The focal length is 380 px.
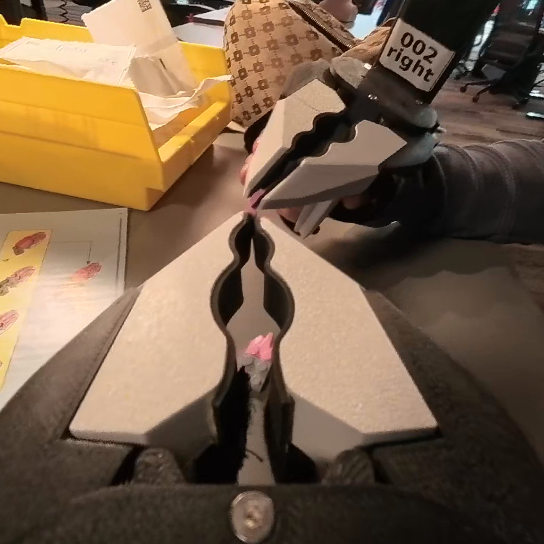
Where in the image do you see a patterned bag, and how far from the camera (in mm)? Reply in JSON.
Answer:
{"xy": [271, 39], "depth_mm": 492}

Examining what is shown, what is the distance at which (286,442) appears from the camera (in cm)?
17.8

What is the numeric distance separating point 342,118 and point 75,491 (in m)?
0.195

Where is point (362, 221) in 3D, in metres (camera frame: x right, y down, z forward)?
(0.070, -0.040, 0.304)

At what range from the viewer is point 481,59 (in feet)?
13.358

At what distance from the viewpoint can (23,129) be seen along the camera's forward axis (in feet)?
0.926

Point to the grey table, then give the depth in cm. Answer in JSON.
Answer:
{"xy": [418, 275], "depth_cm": 29.6}

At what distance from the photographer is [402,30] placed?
0.724 ft

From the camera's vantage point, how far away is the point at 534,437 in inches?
7.88

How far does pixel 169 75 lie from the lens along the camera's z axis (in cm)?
39.7

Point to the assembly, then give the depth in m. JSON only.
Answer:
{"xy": [258, 354], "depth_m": 0.211}

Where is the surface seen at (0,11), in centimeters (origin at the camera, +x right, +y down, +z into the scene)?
(-159.0, -152.3, 209.3)

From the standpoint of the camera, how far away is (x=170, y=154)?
0.293 m

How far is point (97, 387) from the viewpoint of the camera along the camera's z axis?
71 mm
